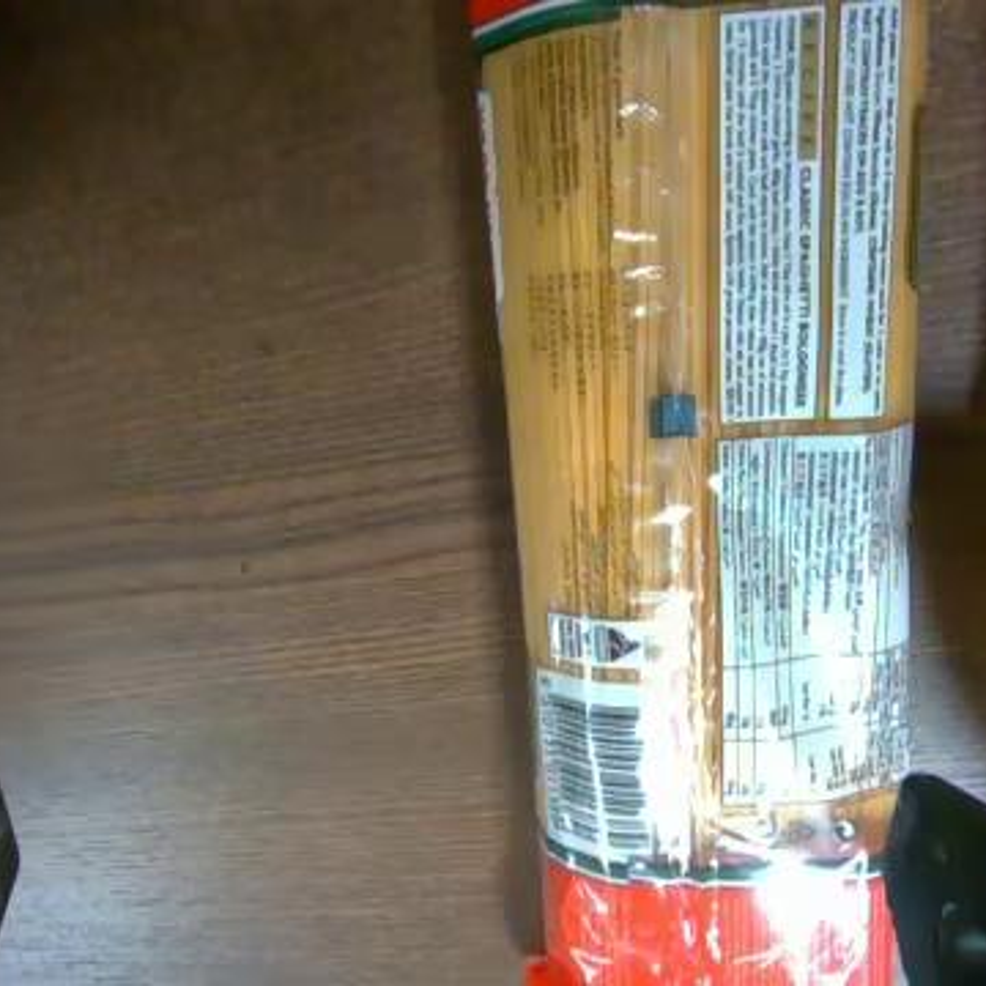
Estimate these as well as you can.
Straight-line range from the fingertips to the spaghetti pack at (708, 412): 10.7 cm.
